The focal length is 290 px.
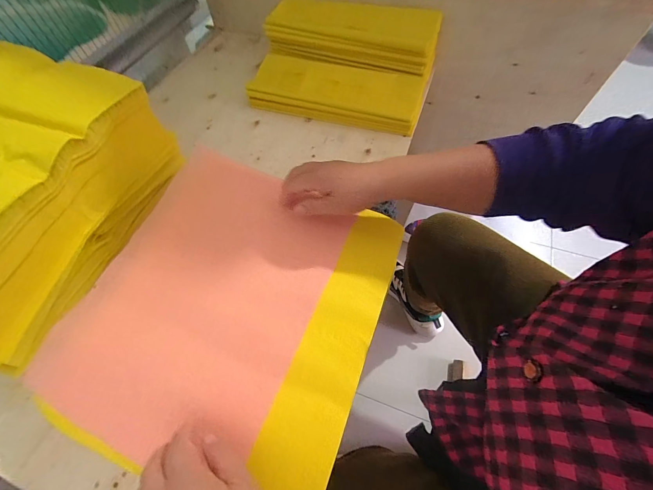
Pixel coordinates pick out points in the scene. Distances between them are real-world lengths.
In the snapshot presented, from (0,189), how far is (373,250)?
0.402 metres

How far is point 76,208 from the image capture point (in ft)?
1.178

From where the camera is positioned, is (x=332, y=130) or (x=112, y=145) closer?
(x=112, y=145)

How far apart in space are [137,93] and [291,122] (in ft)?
1.033

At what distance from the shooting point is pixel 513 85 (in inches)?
27.52

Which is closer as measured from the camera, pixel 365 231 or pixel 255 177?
pixel 365 231

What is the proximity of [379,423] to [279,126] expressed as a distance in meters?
0.730

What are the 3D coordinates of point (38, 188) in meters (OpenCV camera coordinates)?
(-0.305, -0.060, 0.307)

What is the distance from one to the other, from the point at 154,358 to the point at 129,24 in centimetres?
74.6

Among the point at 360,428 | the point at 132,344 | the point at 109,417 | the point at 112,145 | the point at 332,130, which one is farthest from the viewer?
the point at 360,428

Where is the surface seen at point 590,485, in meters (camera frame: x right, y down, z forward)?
(0.142, 0.129, 0.156)

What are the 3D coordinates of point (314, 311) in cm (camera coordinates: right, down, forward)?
(-1.3, 7.7, 33.4)

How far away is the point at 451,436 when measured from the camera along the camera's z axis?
308mm

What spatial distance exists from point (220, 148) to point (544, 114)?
2.614ft

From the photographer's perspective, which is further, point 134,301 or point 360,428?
point 360,428

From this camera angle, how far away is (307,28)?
0.629 meters

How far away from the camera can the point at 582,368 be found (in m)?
0.188

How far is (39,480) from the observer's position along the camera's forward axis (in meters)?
0.350

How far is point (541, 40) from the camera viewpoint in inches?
24.34

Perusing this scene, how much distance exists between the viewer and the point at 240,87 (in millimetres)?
707

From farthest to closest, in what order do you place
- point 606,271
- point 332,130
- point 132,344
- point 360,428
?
point 360,428, point 332,130, point 132,344, point 606,271

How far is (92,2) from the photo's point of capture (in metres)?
0.560

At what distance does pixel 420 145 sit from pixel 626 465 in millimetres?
857
